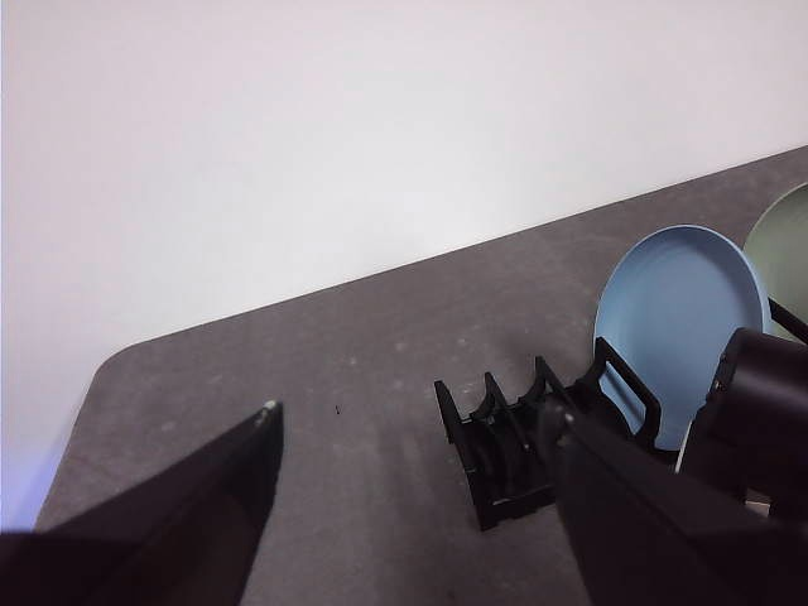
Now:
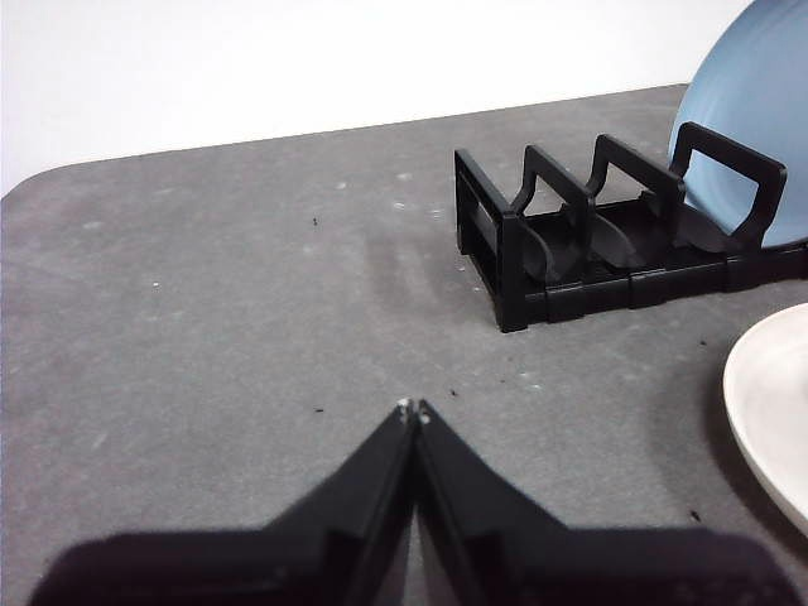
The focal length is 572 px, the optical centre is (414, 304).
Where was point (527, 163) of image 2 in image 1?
[487, 382]
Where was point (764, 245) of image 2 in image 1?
[656, 446]
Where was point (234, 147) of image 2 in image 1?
[260, 313]
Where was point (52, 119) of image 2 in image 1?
[112, 314]
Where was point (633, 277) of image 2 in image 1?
hidden
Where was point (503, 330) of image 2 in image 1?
[481, 528]
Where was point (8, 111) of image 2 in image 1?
[76, 314]
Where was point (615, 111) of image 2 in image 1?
[566, 246]
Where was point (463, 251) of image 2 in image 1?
[451, 440]
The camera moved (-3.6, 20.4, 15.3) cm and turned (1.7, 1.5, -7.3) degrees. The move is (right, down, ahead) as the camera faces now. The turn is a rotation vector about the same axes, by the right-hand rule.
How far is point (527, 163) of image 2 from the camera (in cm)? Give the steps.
In image 1: (487, 382)
Lens distortion: small
Without the rotation = (487, 382) rotated by (-1.7, -1.5, 7.3) degrees = (461, 407)
Parallax in y = 407 − 163 = 244 px
Pixels from centre = 407 − 304 = 103 px
Depth = (focal length × move down − pixels from centre × move ahead) ÷ parallax = (572 × 20.4 − 103 × 15.3) ÷ 244 = (11668.8 − 1575.9) ÷ 244 = 10092.9 ÷ 244 = 41.4 cm
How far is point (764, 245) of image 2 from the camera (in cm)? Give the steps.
In image 1: (656, 446)
Lens distortion: small
Without the rotation = (656, 446) rotated by (-1.7, -1.5, 7.3) degrees = (620, 491)
Parallax in y = 491 − 245 = 246 px
Pixels from centre = 491 − 304 = 187 px
Depth = (focal length × move down − pixels from centre × move ahead) ÷ parallax = (572 × 20.4 − 187 × 15.3) ÷ 246 = (11668.8 − 2861.1) ÷ 246 = 8807.7 ÷ 246 = 35.8 cm
